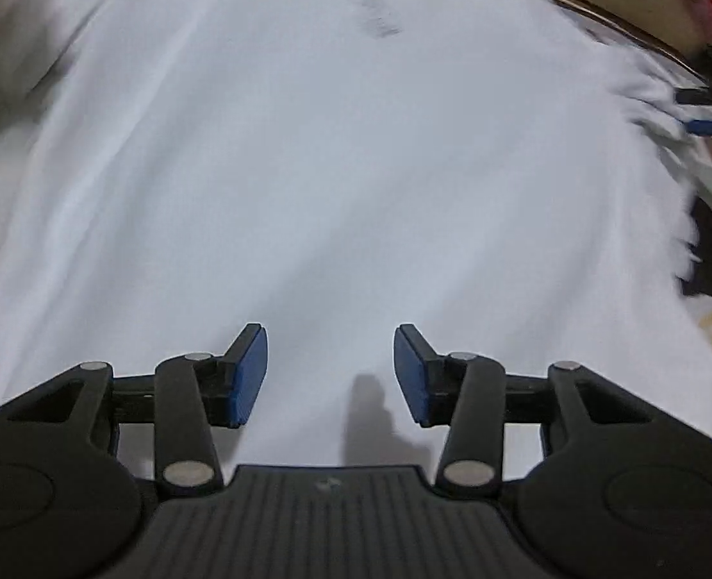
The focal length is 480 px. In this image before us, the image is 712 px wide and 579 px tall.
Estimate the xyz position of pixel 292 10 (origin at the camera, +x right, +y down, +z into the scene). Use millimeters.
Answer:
(-45, -205, 308)

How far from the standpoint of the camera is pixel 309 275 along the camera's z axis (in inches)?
8.69

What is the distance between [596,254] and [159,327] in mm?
272

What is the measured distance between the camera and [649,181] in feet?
1.27

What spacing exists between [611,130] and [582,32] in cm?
21.5

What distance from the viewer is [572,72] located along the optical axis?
39.7 centimetres

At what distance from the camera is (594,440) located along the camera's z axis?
70 mm

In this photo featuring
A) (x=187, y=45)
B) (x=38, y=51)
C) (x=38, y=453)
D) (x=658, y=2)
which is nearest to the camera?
(x=38, y=453)

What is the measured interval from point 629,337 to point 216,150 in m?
0.28

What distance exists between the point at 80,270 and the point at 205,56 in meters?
0.16

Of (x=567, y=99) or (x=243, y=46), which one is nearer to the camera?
(x=243, y=46)

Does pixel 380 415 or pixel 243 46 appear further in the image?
pixel 243 46

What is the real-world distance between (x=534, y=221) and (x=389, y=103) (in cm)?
11.9

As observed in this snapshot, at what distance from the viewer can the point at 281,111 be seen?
0.26 m

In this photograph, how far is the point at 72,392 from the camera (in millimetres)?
86

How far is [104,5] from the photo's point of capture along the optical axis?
25.3 centimetres

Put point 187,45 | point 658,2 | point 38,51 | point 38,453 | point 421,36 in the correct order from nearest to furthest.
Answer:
point 38,453 → point 38,51 → point 187,45 → point 421,36 → point 658,2

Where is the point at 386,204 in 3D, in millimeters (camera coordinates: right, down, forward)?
(16, -44, 250)

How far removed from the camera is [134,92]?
235 mm

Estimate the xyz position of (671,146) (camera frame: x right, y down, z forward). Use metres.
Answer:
(0.361, -0.147, 0.436)

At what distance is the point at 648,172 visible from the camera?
1.291ft

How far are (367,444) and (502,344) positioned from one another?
91 millimetres

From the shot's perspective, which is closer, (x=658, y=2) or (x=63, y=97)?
(x=63, y=97)
